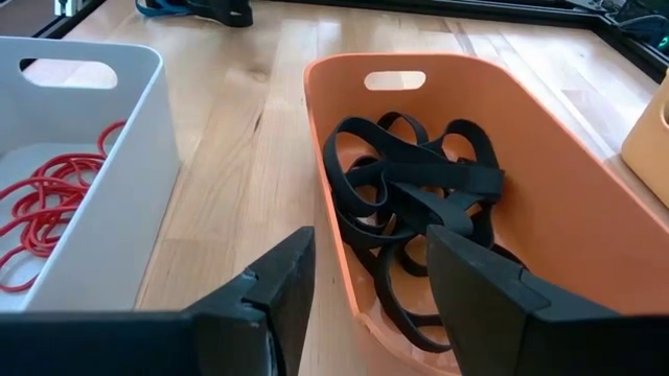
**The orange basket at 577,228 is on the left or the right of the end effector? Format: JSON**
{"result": "right"}

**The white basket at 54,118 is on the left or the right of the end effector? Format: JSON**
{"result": "left"}

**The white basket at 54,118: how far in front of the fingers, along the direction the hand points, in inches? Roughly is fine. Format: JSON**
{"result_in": 6}

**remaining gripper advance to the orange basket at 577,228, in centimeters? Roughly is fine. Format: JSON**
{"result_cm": 8}

